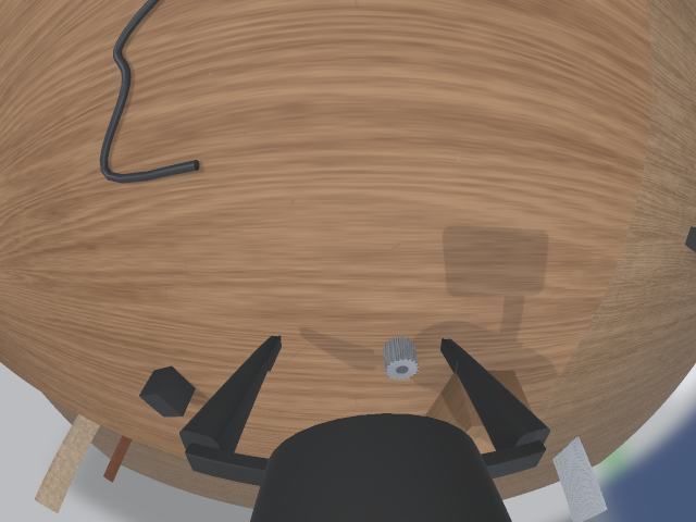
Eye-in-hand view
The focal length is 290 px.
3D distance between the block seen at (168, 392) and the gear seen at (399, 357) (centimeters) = 21.0
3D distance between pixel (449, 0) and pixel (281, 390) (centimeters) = 30.1
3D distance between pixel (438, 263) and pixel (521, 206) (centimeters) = 6.2
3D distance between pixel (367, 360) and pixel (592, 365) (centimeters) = 182.3
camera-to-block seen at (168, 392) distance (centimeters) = 20.8
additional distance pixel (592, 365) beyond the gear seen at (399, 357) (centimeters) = 100.3
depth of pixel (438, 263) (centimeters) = 16.5
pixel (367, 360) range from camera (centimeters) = 20.7
